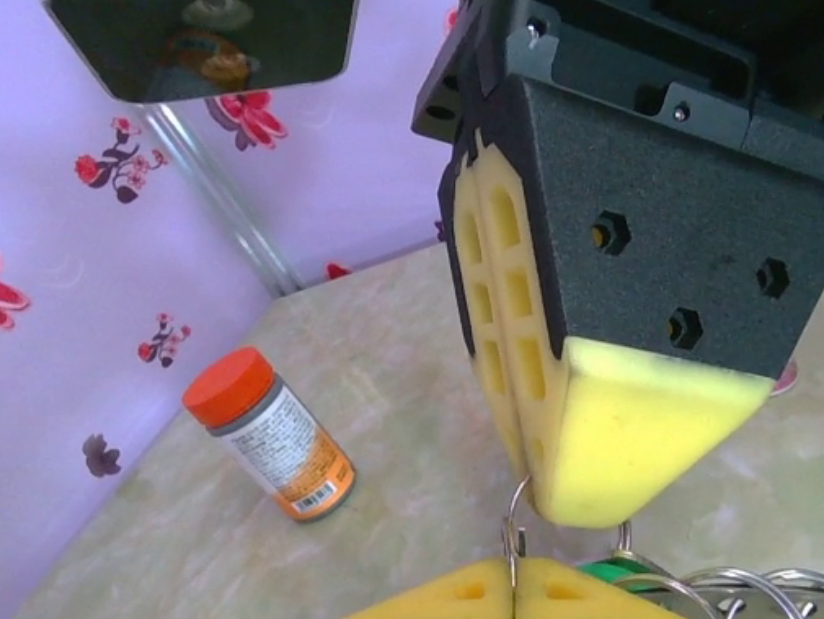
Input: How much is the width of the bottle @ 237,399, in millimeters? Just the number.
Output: 49
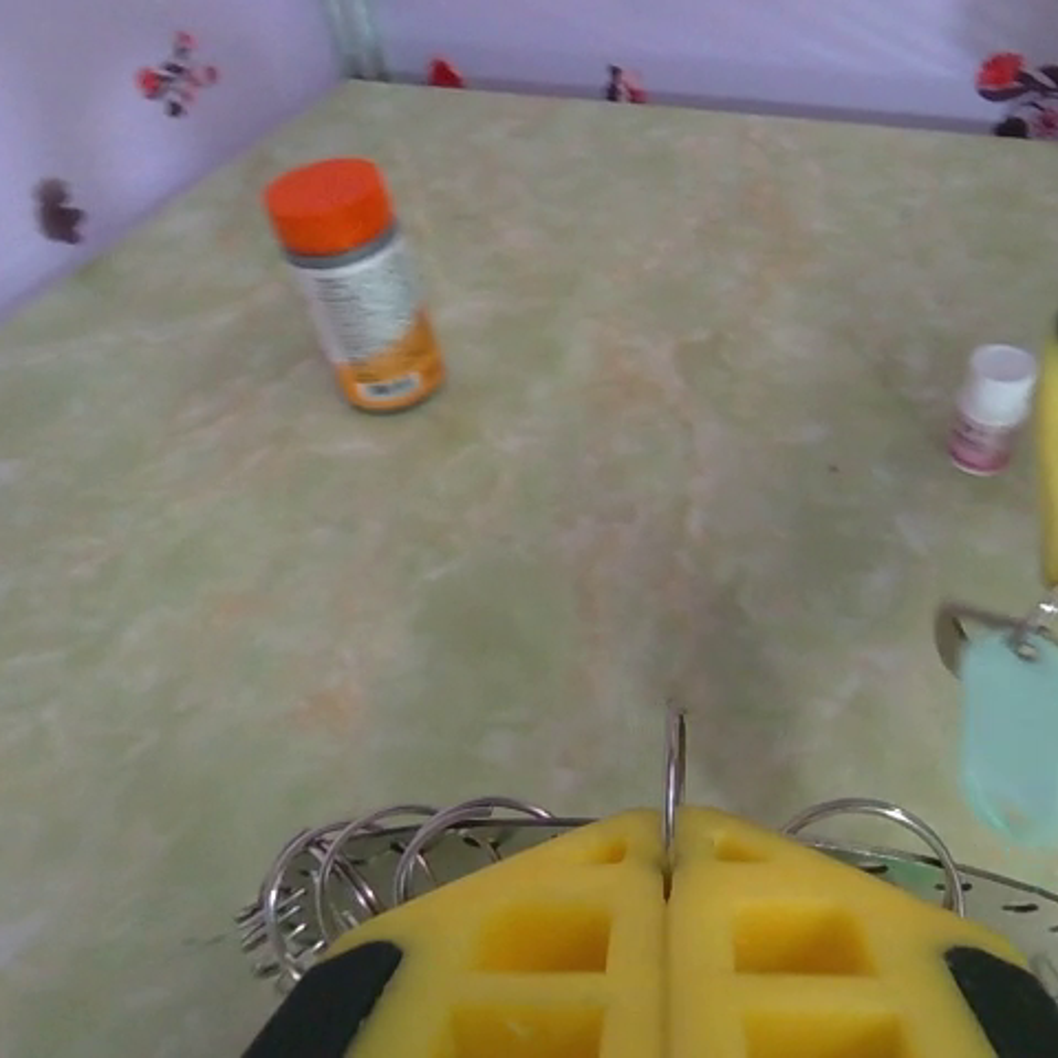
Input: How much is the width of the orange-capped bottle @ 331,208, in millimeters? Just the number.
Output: 48
